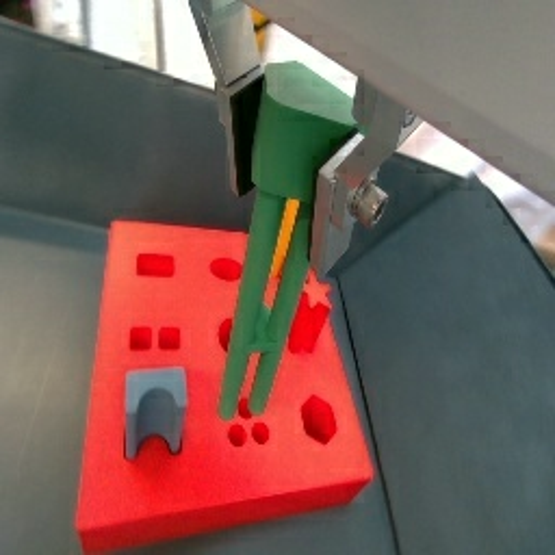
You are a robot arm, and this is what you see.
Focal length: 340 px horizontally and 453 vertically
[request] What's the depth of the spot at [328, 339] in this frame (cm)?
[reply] The spot at [328, 339] sits about 36.3cm away.
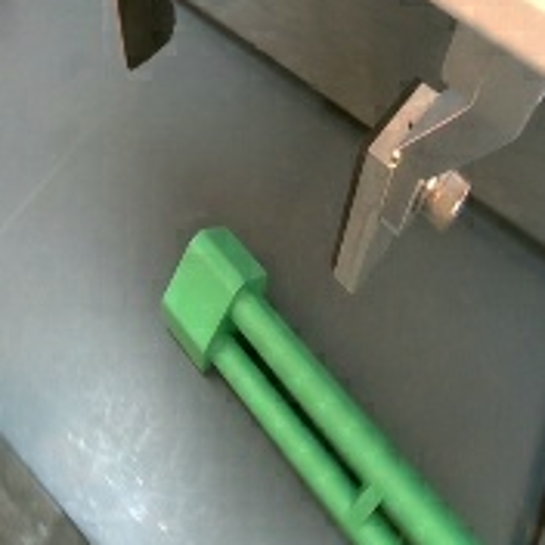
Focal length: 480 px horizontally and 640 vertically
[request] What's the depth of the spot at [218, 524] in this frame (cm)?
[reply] The spot at [218, 524] sits about 19.2cm away.
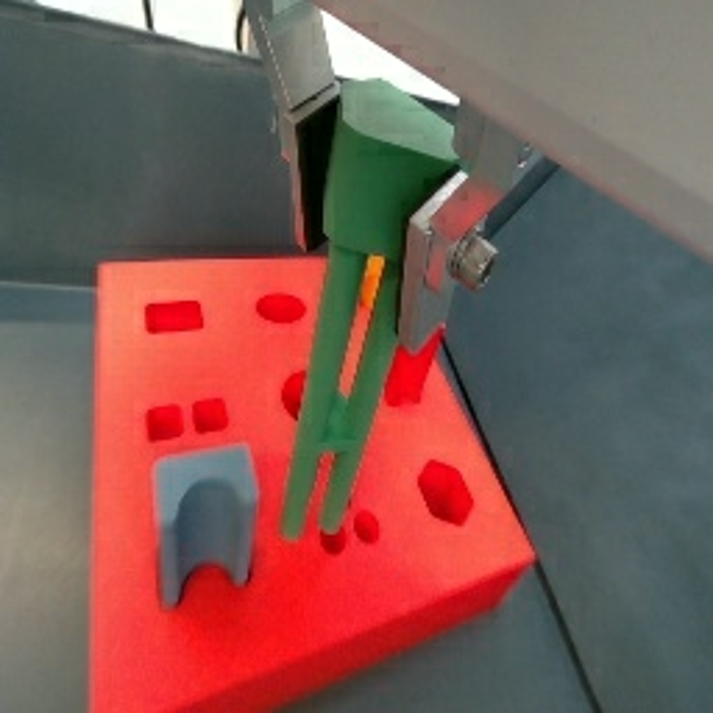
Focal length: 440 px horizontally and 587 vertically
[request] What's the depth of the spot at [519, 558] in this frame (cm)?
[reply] The spot at [519, 558] sits about 25.3cm away.
